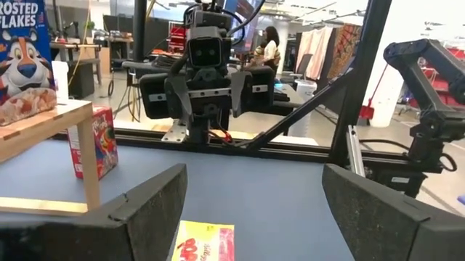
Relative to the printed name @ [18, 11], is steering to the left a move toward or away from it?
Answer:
toward
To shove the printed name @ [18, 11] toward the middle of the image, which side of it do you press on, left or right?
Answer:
left
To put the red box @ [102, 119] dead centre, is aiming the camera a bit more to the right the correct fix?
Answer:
no
